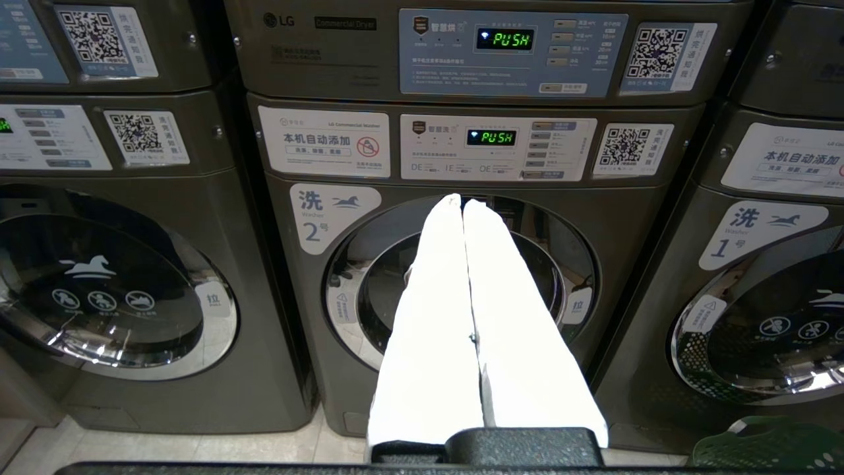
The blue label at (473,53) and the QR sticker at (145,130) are 0.485m apart.
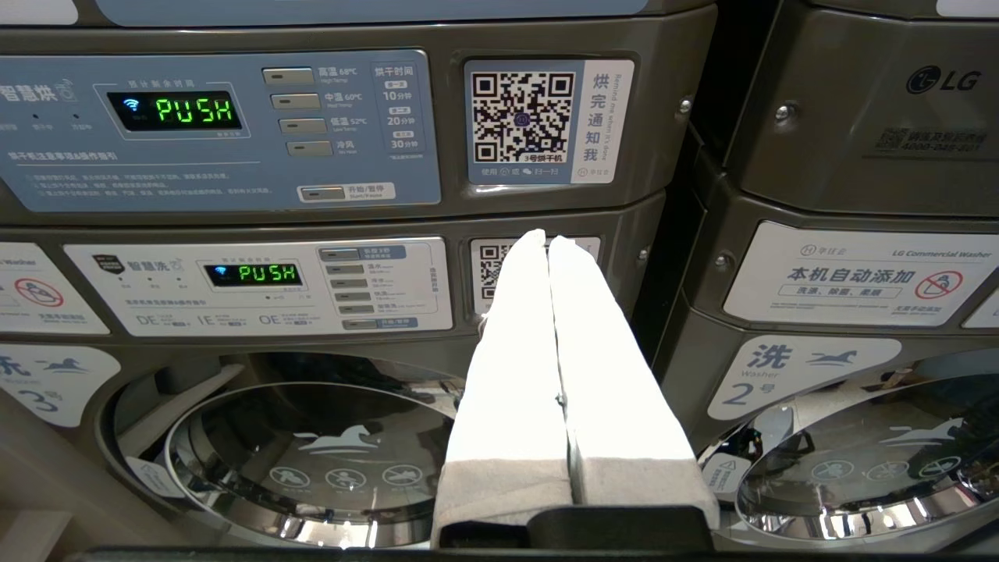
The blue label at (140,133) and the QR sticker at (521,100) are 0.229m apart.
